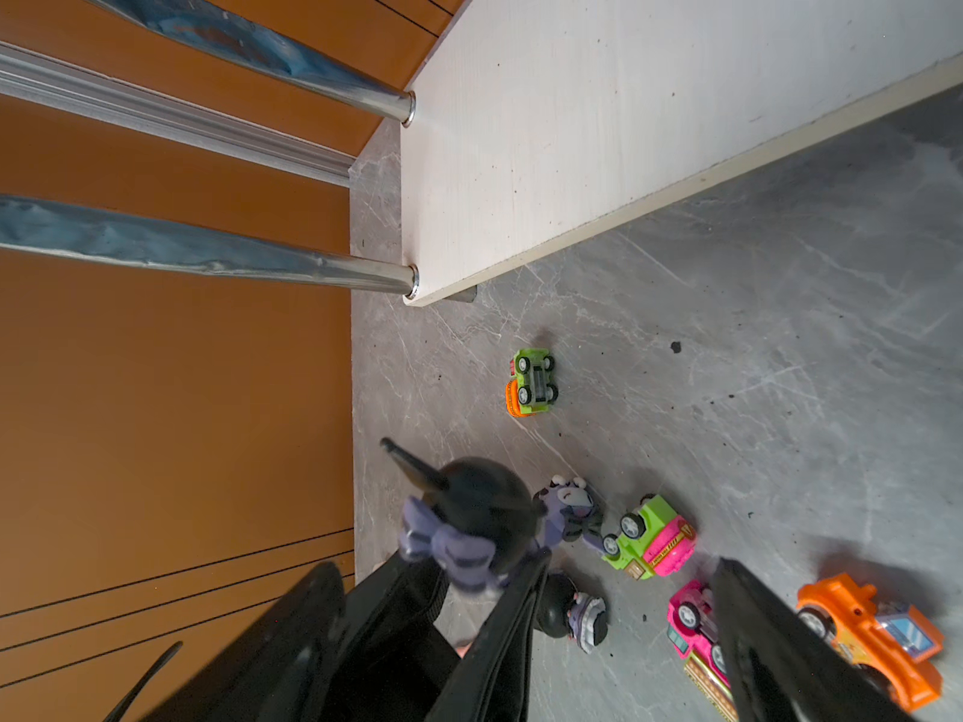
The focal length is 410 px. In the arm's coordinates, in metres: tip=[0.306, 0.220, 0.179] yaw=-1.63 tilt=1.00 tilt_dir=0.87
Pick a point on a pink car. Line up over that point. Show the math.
Pink car: at (693, 635)
Where the gripper would land: (783, 473)
Gap right in the picture ≈ -0.033 m
Gap up in the picture ≈ -0.077 m
Picture right, in the arm's axes = (cos(yaw), sin(yaw)) = (cos(-1.63), sin(-1.63)) = (-0.059, -0.998)
Picture up, in the arm's axes = (-sin(yaw), cos(yaw)) = (0.998, -0.059)
Move = gap right × picture right + gap up × picture up = -0.033 × (-0.059, -0.998) + (-0.077) × (0.998, -0.059) = (-0.075, 0.037) m
New position = tip + move = (0.306, 0.220) + (-0.075, 0.037) = (0.231, 0.257) m
Length of the move = √((-0.075)² + 0.037²) = 0.084 m
Lined up before moving (within 0.02 m)? 0.084 ≥ 0.02, so no
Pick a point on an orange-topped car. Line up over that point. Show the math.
Orange-topped car: at (886, 640)
Where the gripper would land: (783, 473)
Gap right in the picture ≈ 0.040 m
Gap up in the picture ≈ -0.049 m
Picture right, in the arm's axes = (cos(yaw), sin(yaw)) = (cos(-1.63), sin(-1.63)) = (-0.059, -0.998)
Picture up, in the arm's axes = (-sin(yaw), cos(yaw)) = (0.998, -0.059)
Move = gap right × picture right + gap up × picture up = 0.040 × (-0.059, -0.998) + (-0.049) × (0.998, -0.059) = (-0.051, -0.037) m
New position = tip + move = (0.306, 0.220) + (-0.051, -0.037) = (0.255, 0.183) m
Length of the move = √((-0.051)² + (-0.037)²) = 0.063 m
Lined up before moving (within 0.02 m)? 0.063 ≥ 0.02, so no
